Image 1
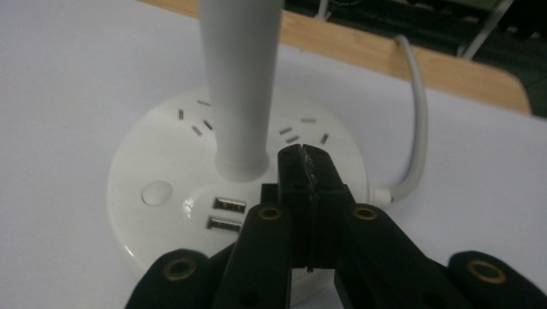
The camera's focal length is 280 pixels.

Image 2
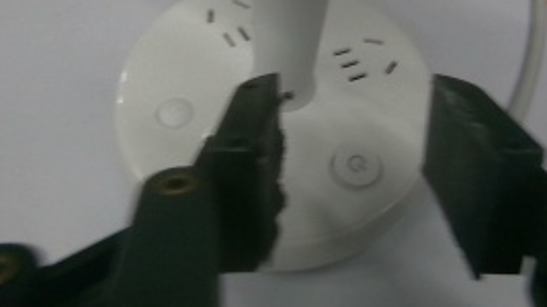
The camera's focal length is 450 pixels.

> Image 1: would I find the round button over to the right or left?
left
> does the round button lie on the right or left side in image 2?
right
